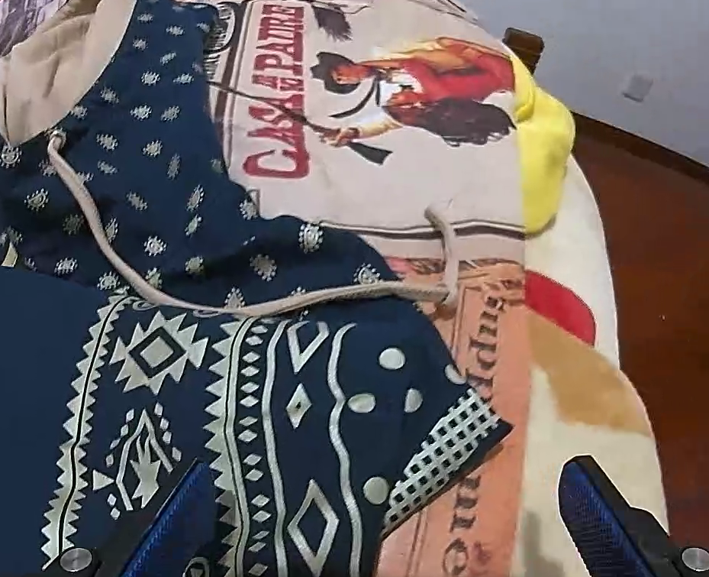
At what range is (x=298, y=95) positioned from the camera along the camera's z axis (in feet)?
1.006

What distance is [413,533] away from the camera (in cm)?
13.3

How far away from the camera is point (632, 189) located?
4.279ft

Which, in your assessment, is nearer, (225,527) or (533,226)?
(225,527)

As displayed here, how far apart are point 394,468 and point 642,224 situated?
4.566 ft

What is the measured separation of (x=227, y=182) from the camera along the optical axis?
0.696 feet

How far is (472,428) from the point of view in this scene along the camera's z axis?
0.142 metres

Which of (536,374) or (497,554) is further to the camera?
(536,374)

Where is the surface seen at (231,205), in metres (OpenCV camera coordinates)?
(-0.055, -0.037, 0.204)

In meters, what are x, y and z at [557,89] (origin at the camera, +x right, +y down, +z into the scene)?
(0.659, -0.678, 1.359)

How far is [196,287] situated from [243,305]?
2.5 centimetres

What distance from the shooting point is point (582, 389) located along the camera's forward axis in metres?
0.182

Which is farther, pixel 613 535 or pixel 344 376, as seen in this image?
pixel 344 376

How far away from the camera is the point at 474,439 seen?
14.1 centimetres

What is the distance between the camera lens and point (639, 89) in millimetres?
1278

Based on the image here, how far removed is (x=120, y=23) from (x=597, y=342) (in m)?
0.415

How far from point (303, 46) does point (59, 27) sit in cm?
22.6

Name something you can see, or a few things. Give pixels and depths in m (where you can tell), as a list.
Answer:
- hoodie [21, 395]
- yellow pillow [543, 135]: 0.341 m
- cream drawstring [327, 296]: 0.166 m
- blanket [456, 82]: 0.341 m
